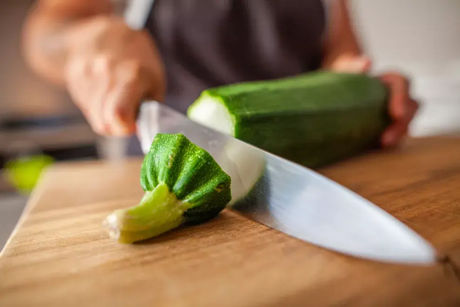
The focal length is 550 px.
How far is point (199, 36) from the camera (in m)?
0.57
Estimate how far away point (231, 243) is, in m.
0.31
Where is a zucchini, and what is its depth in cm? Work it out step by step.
Location: (299, 115)
Edges: (187, 112), (389, 116)
Span in the image = √((389 - 187)² + (116 - 112)²) = 202 px
True span ≈ 15.3 cm
Depth = focal length × true span / span in the image = 550 × 15.3 / 202 = 41.7 cm
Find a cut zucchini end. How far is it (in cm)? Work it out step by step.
Location: (146, 216)
Edges: (108, 232), (185, 203)
Span in the image = √((185 - 108)² + (232 - 203)²) = 82 px
True span ≈ 4.6 cm
Depth = focal length × true span / span in the image = 550 × 4.6 / 82 = 30.9 cm
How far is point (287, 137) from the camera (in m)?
0.40
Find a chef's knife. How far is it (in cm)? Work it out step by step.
Location: (295, 194)
Edges: (139, 115), (427, 264)
Span in the image = √((427 - 139)² + (264 - 115)²) = 324 px
True span ≈ 18.2 cm
Depth = focal length × true span / span in the image = 550 × 18.2 / 324 = 30.9 cm
